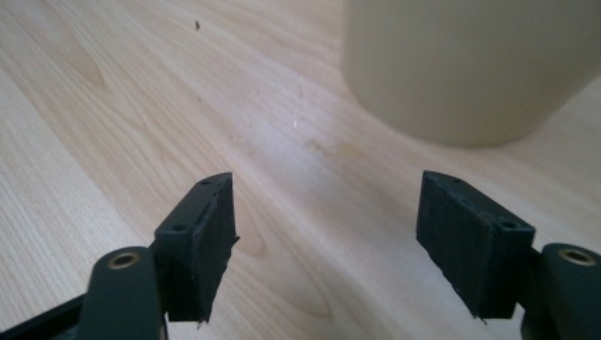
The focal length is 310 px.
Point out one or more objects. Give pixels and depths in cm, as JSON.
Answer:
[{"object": "beige canister", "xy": [469, 64], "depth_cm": 12.8}]

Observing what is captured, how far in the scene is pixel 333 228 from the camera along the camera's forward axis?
149 millimetres

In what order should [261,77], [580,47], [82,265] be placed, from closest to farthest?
[580,47]
[82,265]
[261,77]

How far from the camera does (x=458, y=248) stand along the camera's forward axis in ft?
0.25

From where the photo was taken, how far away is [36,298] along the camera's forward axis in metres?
0.14

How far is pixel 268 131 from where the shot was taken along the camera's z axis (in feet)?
0.59

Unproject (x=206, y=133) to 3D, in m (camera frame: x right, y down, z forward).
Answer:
(-0.054, -0.021, 0.178)

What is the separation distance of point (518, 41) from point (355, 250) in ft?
0.35

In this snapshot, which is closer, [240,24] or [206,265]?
[206,265]

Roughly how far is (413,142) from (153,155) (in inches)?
5.73

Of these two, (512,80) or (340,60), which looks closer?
(512,80)

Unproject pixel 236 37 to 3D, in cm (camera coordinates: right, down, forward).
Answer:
(-4.6, -9.5, 22.1)

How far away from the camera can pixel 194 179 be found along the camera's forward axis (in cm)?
16.3

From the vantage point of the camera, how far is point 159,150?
0.566ft

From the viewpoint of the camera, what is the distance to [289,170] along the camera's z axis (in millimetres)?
165

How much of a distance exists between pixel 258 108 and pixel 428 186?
0.12 metres

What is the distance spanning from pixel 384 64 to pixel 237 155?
91 millimetres

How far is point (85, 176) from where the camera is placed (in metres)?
0.17
